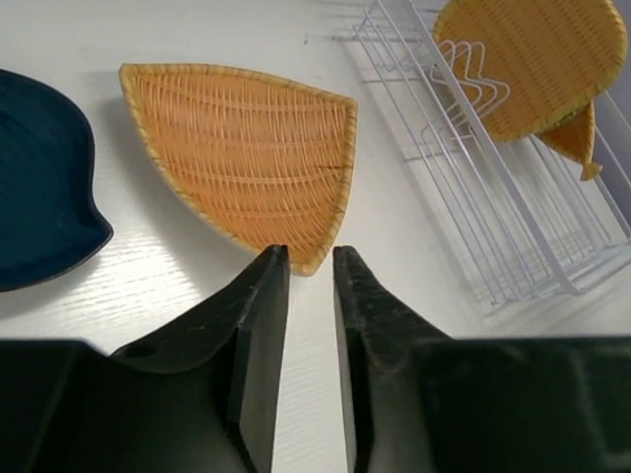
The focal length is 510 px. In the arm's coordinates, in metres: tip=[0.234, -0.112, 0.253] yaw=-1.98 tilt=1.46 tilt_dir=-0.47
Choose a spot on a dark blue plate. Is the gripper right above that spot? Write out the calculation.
Dark blue plate: at (5, 217)
Going straight down, the gripper lands at: (139, 396)
Offset right in the picture ≈ -0.106 m
Offset up in the picture ≈ 0.099 m
Picture right, in the arm's axes = (cos(yaw), sin(yaw)) = (cos(-1.98), sin(-1.98)) = (-0.398, -0.917)
Picture up, in the arm's axes = (-sin(yaw), cos(yaw)) = (0.917, -0.398)
Move = offset right * picture right + offset up * picture up = -0.106 * (-0.398, -0.917) + 0.099 * (0.917, -0.398) = (0.133, 0.058) m
New position = tip + move = (0.234, -0.112) + (0.133, 0.058) = (0.367, -0.054) m
Distance to move = sqrt(0.133^2 + 0.058^2) = 0.145 m
Lined up (within 0.02 m)? 0.145 >= 0.02, so no
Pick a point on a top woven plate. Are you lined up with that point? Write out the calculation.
Top woven plate: at (253, 146)
Going straight down, the gripper lands at: (139, 396)
Offset right in the picture ≈ 0.052 m
Offset up in the picture ≈ 0.204 m
Picture right, in the arm's axes = (cos(yaw), sin(yaw)) = (cos(-1.98), sin(-1.98)) = (-0.398, -0.917)
Picture up, in the arm's axes = (-sin(yaw), cos(yaw)) = (0.917, -0.398)
Move = offset right * picture right + offset up * picture up = 0.052 * (-0.398, -0.917) + 0.204 * (0.917, -0.398) = (0.166, -0.129) m
New position = tip + move = (0.234, -0.112) + (0.166, -0.129) = (0.400, -0.241) m
Distance to move = sqrt(0.166^2 + (-0.129)^2) = 0.210 m
Lined up (within 0.02 m)? 0.210 >= 0.02, so no
